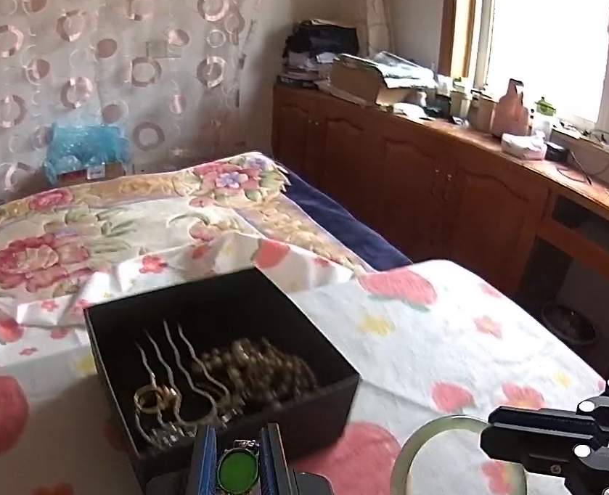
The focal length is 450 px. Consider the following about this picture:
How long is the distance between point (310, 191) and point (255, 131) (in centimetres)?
105.8

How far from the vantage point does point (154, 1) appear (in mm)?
1723

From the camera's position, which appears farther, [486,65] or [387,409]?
[486,65]

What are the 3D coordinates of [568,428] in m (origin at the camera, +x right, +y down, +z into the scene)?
(0.122, 0.073, 0.163)

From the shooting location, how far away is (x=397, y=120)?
1.649 m

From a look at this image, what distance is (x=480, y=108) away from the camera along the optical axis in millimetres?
1653

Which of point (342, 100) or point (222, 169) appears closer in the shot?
point (222, 169)

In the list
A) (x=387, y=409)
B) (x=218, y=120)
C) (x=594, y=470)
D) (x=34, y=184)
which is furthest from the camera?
(x=218, y=120)

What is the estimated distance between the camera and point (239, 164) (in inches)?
57.40

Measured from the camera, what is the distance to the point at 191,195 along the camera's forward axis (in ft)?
4.310

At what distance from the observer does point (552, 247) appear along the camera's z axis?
1349 millimetres

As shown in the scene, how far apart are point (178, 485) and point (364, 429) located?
0.209 meters

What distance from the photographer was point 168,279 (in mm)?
888

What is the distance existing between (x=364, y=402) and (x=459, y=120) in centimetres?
168.2

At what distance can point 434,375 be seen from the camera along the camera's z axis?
1.072ft

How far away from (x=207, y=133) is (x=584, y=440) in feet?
7.070

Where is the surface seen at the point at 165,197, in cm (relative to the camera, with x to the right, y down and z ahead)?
(-40.7, -15.6, 127.8)

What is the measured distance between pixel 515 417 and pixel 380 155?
1656 mm

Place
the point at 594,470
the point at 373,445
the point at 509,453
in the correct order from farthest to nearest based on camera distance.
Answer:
the point at 373,445 → the point at 509,453 → the point at 594,470

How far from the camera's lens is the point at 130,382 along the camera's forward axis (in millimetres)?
267

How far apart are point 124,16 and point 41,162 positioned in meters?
0.769

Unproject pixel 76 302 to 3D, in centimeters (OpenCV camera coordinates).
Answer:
(-43.1, 9.4, 76.6)

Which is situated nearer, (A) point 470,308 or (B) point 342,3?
(A) point 470,308
